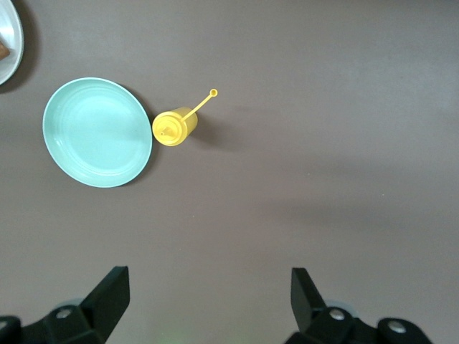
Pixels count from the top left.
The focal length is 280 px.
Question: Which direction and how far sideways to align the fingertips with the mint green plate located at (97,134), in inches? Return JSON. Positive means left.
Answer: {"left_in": 9.3}

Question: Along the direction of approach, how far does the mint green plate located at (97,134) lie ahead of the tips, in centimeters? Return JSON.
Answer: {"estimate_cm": 36.8}

